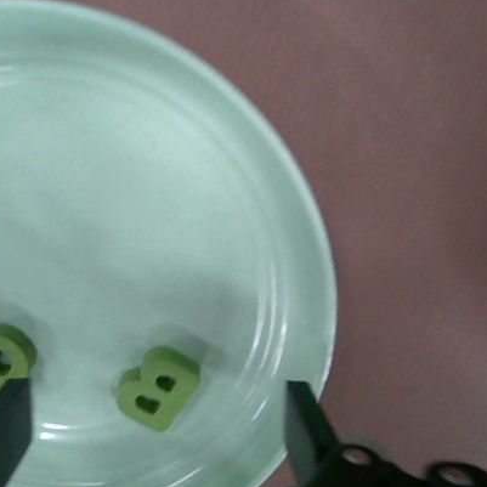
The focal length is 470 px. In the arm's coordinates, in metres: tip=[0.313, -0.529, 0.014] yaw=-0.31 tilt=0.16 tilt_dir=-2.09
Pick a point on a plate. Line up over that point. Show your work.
Plate: at (84, 180)
Going straight down, the gripper lands at: (160, 391)
Gap right in the picture ≈ -0.024 m
Gap up in the picture ≈ 0.079 m
Picture right, in the arm's axes = (cos(yaw), sin(yaw)) = (cos(-0.31), sin(-0.31)) = (0.952, -0.305)
Picture up, in the arm's axes = (-sin(yaw), cos(yaw)) = (0.305, 0.952)
Move = gap right × picture right + gap up × picture up = -0.024 × (0.952, -0.305) + 0.079 × (0.305, 0.952) = (0.001, 0.083) m
Target = tip + move = (0.313, -0.529) + (0.001, 0.083) = (0.314, -0.446) m
Distance to move = √(0.001² + 0.083²) = 0.083 m
Lined up already (within 0.02 m)? 0.083 ≥ 0.02, so no
